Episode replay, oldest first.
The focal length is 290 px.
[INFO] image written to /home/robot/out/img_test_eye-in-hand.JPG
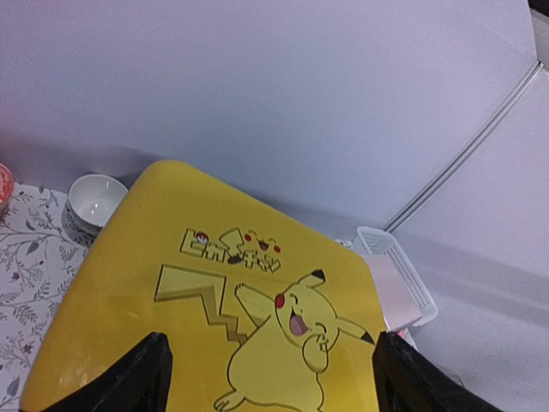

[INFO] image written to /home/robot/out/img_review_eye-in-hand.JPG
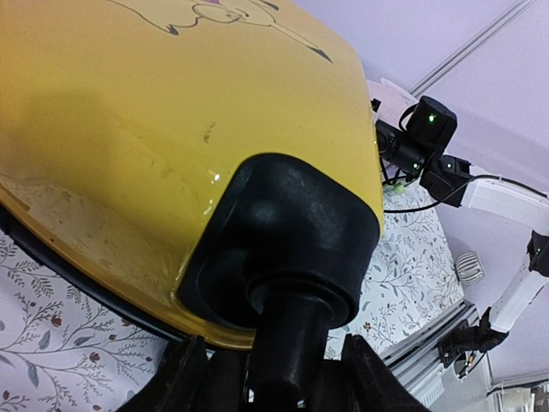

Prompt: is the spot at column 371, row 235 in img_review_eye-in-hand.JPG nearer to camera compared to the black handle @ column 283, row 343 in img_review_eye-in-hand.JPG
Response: Nope

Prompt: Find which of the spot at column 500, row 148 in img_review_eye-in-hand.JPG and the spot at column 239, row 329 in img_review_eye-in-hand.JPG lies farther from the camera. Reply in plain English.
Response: The spot at column 500, row 148 in img_review_eye-in-hand.JPG is further.

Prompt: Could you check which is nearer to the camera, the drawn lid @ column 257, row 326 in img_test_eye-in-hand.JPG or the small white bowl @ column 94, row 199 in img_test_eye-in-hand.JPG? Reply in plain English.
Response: That's the drawn lid.

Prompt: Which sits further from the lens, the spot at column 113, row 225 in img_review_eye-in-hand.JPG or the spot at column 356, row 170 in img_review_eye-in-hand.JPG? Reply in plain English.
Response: The more distant is the spot at column 356, row 170 in img_review_eye-in-hand.JPG.

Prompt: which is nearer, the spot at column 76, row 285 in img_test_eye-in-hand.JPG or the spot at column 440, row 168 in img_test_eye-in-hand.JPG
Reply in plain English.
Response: The nearer one is the spot at column 76, row 285 in img_test_eye-in-hand.JPG.

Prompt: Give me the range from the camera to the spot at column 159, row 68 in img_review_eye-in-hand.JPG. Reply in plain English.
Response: It's about 11.1 cm away.

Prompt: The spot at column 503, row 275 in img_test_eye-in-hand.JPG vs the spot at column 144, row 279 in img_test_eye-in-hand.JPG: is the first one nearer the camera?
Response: Nope

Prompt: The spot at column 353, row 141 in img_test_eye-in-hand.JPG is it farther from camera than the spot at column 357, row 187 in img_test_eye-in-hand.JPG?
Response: Nope

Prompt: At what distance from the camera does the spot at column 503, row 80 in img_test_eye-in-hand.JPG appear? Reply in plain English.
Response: It's about 63.9 cm away.

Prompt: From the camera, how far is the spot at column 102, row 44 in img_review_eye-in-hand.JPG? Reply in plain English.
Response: About 10.3 cm from the camera.

